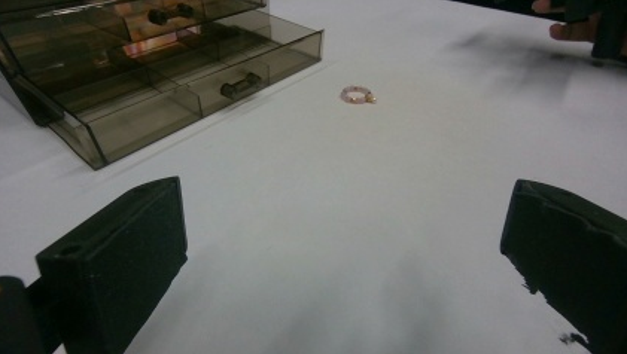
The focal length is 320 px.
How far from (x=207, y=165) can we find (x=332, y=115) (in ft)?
0.351

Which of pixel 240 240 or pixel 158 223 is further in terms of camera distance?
pixel 240 240

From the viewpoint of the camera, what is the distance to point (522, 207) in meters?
0.080

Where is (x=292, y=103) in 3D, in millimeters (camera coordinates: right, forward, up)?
(-17, 270, 61)

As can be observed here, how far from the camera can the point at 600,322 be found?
63mm

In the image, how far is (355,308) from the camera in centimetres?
14.3

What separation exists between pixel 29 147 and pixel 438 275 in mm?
261

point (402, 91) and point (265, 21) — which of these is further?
point (265, 21)

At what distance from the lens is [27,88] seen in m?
0.203

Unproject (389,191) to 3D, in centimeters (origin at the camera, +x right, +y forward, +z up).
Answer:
(4.7, 19.9, -0.9)

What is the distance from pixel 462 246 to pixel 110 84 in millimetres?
284

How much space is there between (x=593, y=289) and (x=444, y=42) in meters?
0.397

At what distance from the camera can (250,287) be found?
147mm

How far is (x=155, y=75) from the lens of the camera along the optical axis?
27.9 centimetres

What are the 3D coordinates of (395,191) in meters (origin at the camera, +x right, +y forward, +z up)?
(0.050, 0.199, -0.009)

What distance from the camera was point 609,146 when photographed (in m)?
0.251

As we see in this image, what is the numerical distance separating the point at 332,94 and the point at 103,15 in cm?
18.0

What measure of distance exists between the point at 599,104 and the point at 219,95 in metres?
0.343

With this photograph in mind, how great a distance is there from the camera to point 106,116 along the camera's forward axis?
0.186m

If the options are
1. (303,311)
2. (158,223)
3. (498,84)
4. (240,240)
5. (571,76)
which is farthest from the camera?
(571,76)

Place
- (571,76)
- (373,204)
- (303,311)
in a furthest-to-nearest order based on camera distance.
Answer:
(571,76) > (373,204) > (303,311)

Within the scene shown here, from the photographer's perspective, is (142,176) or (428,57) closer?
(142,176)

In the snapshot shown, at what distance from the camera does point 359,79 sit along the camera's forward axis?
0.310 meters
